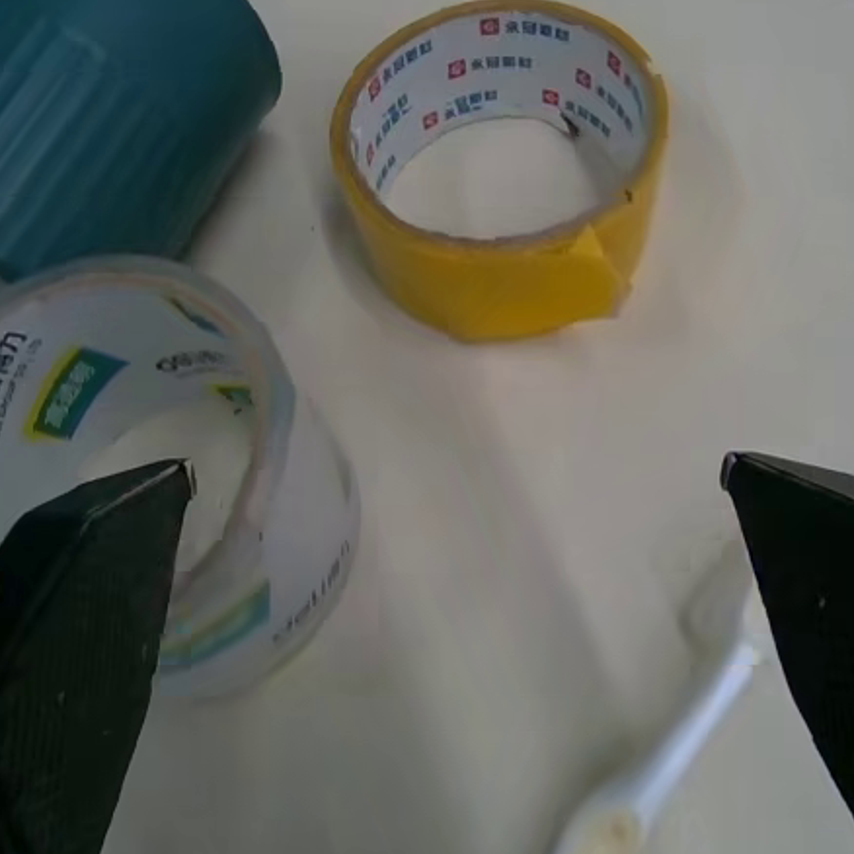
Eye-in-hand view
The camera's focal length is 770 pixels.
Question: Could a parallel gripper set to 12 cm close around the yellow tape roll at pixel (486, 59)?
Answer: Yep.

